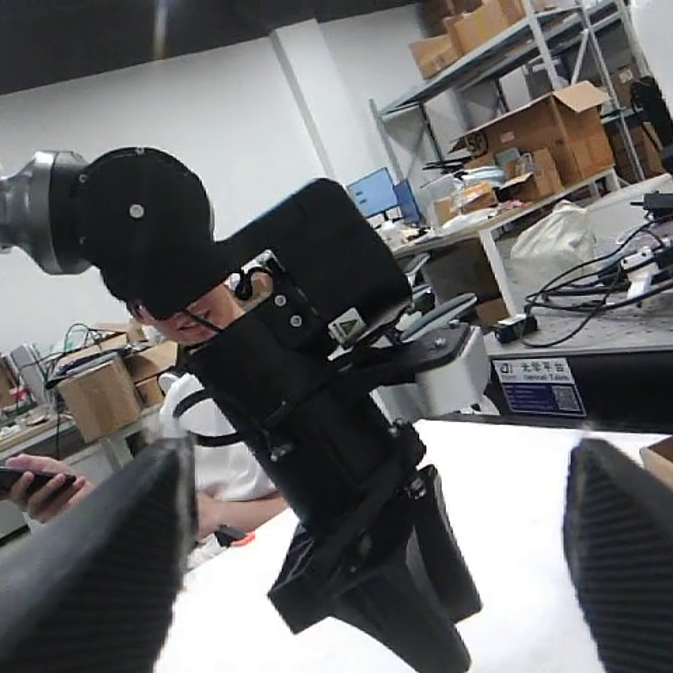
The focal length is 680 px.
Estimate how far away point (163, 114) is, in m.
4.013
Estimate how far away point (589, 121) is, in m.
3.537
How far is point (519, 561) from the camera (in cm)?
48.3
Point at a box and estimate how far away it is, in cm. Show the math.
Pixel: (100, 398)
Endpoints: (87, 369), (117, 429)
Size in the image = √((117 − 87)² + (429 − 369)²) = 67 px
Physical size ≈ 20.9 cm
Depth = focal length × physical size / size in the image = 680 × 20.9 / 67 = 212.1 cm
